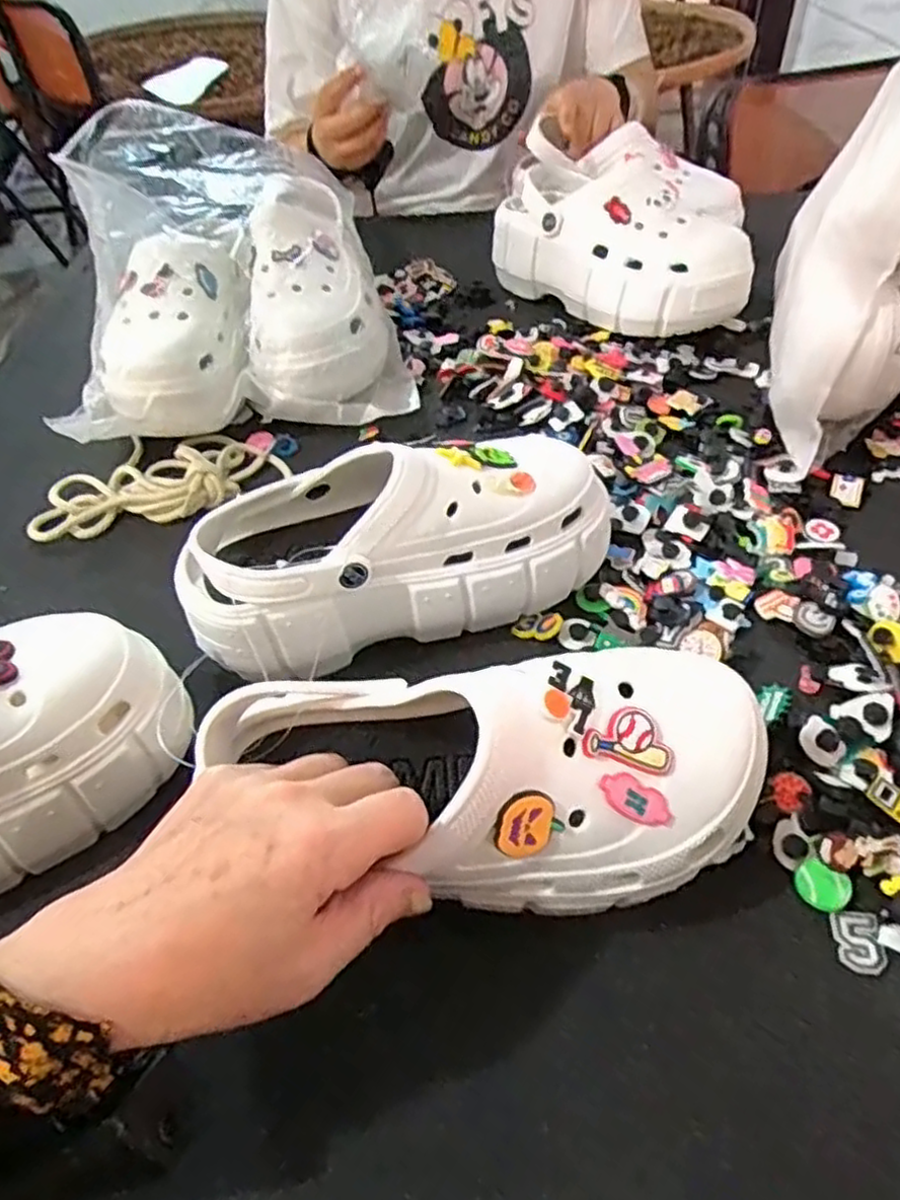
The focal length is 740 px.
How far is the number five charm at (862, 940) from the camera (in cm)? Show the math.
Edge pixels: (859, 912), (859, 976)
Actual span: about 2.9 cm
Span in the image = 976 - 912 = 64 px
Depth = focal length * actual span / span in the image = 740 * 2.9 / 64 = 33.5 cm
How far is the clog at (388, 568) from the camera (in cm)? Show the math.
Edge pixels: (182, 610), (606, 488)
Actual span: about 25.7 cm
Span in the image = sqrt((606 - 182)^2 + (610 - 488)^2) = 441 px
Depth = focal length * actual span / span in the image = 740 * 25.7 / 441 = 43.1 cm
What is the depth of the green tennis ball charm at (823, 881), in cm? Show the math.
Edge pixels: (795, 871), (849, 902)
Actual span: about 2.9 cm
Span in the image = sqrt((849 - 795)^2 + (902 - 871)^2) = 62 px
Depth = focal length * actual span / span in the image = 740 * 2.9 / 62 = 34.6 cm
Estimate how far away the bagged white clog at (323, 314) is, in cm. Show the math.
Edge pixels: (282, 173), (344, 425)
Actual span: about 22.0 cm
Span in the image = sqrt((344 - 282)^2 + (425 - 173)^2) = 260 px
Depth = focal length * actual span / span in the image = 740 * 22.0 / 260 = 62.6 cm
